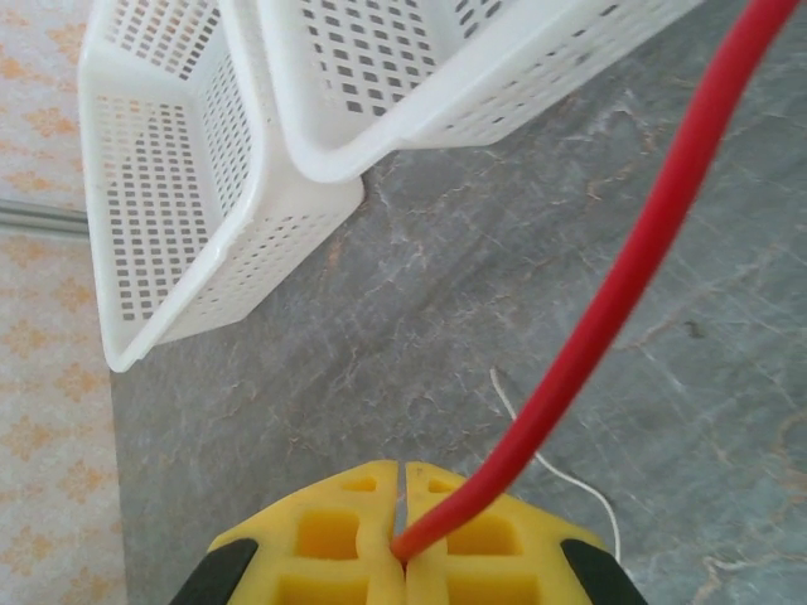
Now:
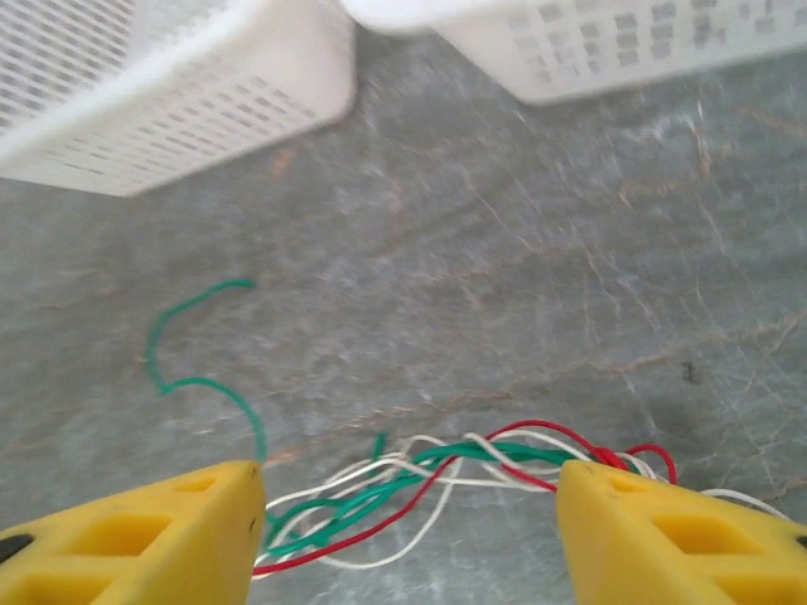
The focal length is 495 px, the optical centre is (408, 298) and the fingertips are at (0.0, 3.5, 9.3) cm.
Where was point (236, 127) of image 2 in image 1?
[289, 248]
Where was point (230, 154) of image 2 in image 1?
[296, 262]
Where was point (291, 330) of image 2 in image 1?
[385, 386]
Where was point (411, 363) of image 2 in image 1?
[477, 387]
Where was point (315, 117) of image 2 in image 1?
[342, 214]
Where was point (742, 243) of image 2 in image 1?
[703, 200]
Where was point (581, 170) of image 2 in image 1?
[552, 182]
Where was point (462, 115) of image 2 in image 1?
[447, 169]
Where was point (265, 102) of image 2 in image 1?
[299, 226]
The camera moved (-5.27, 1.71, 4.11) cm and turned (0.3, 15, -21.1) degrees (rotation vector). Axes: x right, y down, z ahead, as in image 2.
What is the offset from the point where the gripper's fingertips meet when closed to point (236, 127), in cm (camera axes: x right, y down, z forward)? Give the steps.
Match in image 1: (289, 248)
Lens distortion: small
Without the rotation = (289, 248) rotated by (-0.3, -15, 21.1) degrees = (172, 177)
Parallax in x = 172 − 236 = -64 px
Pixels from centre = 172 − 408 = -236 px
Depth = (focal length × move right − pixels from centre × move ahead) / parallax = (495 × (-5.27) − (-236) × 4.11) / (-64) = (-2608.65 − (-969.96)) / (-64) = -1638.69 / (-64) = 25.6 cm
Right of the camera = (x − centre x) × depth / focal length = (236 − 408) × 25.6 / 495 = -8.9 cm
Down from the camera = (y − centre y) × depth / focal length = (127 − 298) × 25.6 / 495 = -8.8 cm
From the fingertips = (right, down, depth) − fingertips = (-8.9, -8.8, 25.6) − (0.0, 3.5, 9.3) = (-8.9, -12.3, 16.3) cm
If I closed now, would that point be between the fingertips? no
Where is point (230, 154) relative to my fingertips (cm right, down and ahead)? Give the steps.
Match in image 1: (296, 262)
Lens distortion: small
Without the rotation = (296, 262) rotated by (-0.3, -15, 21.1) degrees = (174, 195)
Parallax in x = 174 − 230 = -56 px
Pixels from centre = 174 − 408 = -234 px
Depth = (focal length × move right − pixels from centre × move ahead) / parallax = (495 × (-5.27) − (-234) × 4.11) / (-56) = (-2608.65 − (-961.74)) / (-56) = -1646.91 / (-56) = 29.4 cm
Right of the camera = (x − centre x) × depth / focal length = (230 − 408) × 29.4 / 495 = -10.6 cm
Down from the camera = (y − centre y) × depth / focal length = (154 − 298) × 29.4 / 495 = -8.6 cm
From the fingertips = (right, down, depth) − fingertips = (-10.6, -8.6, 29.4) − (0.0, 3.5, 9.3) = (-10.6, -12.1, 20.1) cm
If I closed now, would that point be between the fingertips? no
